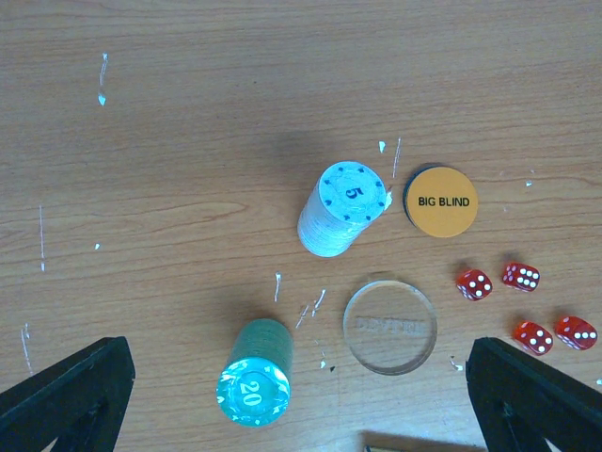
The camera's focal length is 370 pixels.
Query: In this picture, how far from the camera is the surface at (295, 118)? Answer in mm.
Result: 264
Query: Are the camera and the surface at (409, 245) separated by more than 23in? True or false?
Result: False.
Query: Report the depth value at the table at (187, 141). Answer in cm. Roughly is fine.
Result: 26
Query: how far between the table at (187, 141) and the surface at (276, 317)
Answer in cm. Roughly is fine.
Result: 14
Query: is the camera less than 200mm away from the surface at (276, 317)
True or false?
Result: False.
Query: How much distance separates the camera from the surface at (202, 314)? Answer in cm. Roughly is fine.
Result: 25
